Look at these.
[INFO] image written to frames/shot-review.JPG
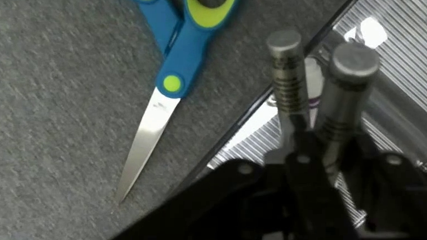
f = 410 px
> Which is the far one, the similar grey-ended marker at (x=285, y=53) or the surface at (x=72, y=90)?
the surface at (x=72, y=90)
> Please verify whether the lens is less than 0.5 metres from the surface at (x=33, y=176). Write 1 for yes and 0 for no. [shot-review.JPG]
1
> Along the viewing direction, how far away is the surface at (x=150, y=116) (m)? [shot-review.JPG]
Somewhere near 0.268 metres.
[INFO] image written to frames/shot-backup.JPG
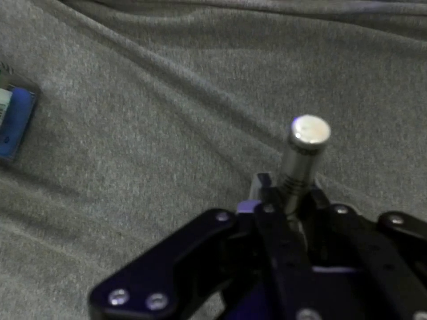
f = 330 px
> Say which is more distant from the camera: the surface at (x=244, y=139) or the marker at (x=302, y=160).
The surface at (x=244, y=139) is the more distant one.
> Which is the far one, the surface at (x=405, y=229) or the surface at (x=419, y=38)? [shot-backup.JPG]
Farther: the surface at (x=419, y=38)
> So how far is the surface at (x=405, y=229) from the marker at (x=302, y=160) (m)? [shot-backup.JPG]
Roughly 0.044 metres in a straight line.
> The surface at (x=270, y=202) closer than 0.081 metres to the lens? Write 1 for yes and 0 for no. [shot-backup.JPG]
0
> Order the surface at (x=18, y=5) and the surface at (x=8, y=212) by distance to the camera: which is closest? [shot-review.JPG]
It looks like the surface at (x=18, y=5) is nearer.
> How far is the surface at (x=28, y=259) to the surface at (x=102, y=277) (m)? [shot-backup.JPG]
About 0.074 metres apart.
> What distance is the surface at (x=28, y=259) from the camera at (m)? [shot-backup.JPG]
Roughly 0.328 metres from the viewpoint.
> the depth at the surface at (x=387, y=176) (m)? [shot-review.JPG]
Depth: 0.117 metres.
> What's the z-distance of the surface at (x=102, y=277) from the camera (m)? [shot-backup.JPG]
0.327 metres, roughly.
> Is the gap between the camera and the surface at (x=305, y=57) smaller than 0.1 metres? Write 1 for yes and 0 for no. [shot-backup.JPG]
0
